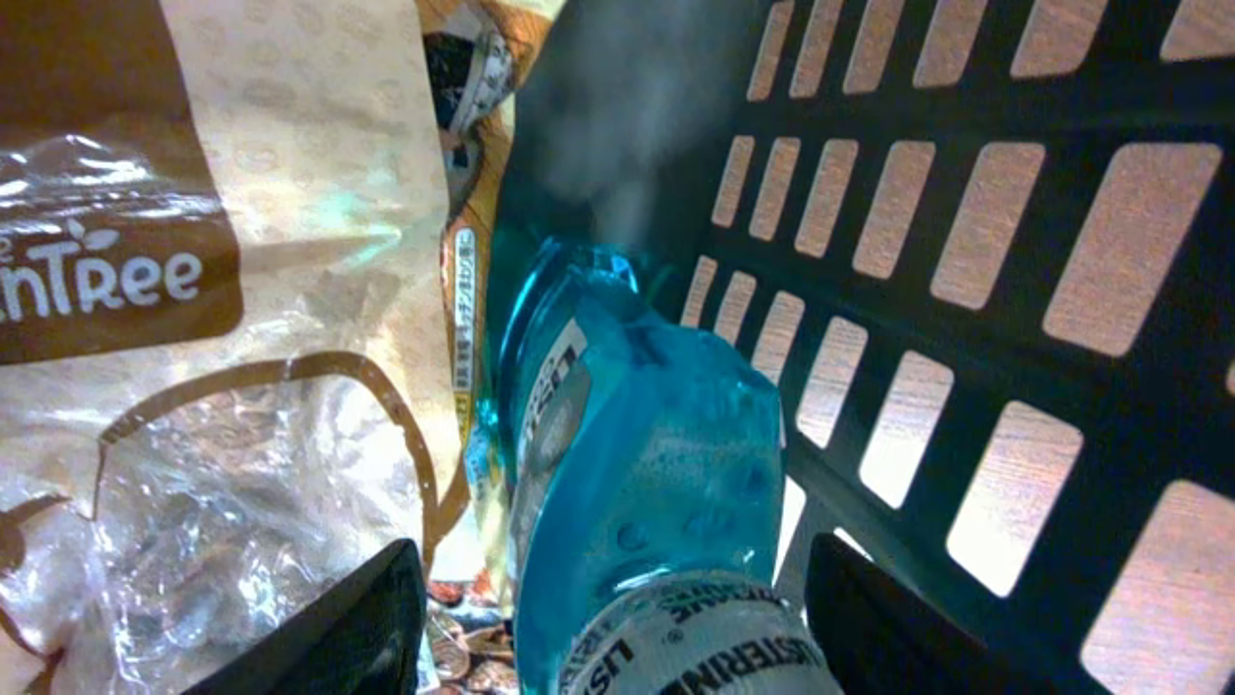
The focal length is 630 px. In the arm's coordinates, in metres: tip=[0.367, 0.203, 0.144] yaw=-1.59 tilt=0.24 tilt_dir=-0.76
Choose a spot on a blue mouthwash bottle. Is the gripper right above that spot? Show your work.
Blue mouthwash bottle: at (637, 444)
Where the gripper would land: (612, 570)
Offset right in the picture ≈ 0.003 m
Offset up in the picture ≈ 0.022 m
Picture right, in the arm's axes = (cos(yaw), sin(yaw)) = (cos(-1.59), sin(-1.59)) = (-0.019, -1.000)
Picture up, in the arm's axes = (-sin(yaw), cos(yaw)) = (1.000, -0.019)
Move = offset right × picture right + offset up × picture up = 0.003 × (-0.019, -1.000) + 0.022 × (1.000, -0.019) = (0.022, -0.003) m
New position = tip + move = (0.367, 0.203) + (0.022, -0.003) = (0.389, 0.200) m
Distance to move = √(0.022² + (-0.003)²) = 0.022 m
Lined up (within 0.02 m)? 0.022 ≥ 0.02, so no
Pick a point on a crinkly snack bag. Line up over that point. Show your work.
Crinkly snack bag: at (234, 367)
Where the gripper would land: (612, 570)
Offset right in the picture ≈ -0.075 m
Offset up in the picture ≈ 0.016 m
Picture right, in the arm's axes = (cos(yaw), sin(yaw)) = (cos(-1.59), sin(-1.59)) = (-0.019, -1.000)
Picture up, in the arm's axes = (-sin(yaw), cos(yaw)) = (1.000, -0.019)
Move = offset right × picture right + offset up × picture up = -0.075 × (-0.019, -1.000) + 0.016 × (1.000, -0.019) = (0.017, 0.075) m
New position = tip + move = (0.367, 0.203) + (0.017, 0.075) = (0.384, 0.278) m
Distance to move = √(0.017² + 0.075²) = 0.077 m
Lined up already (within 0.02 m)? 0.077 ≥ 0.02, so no
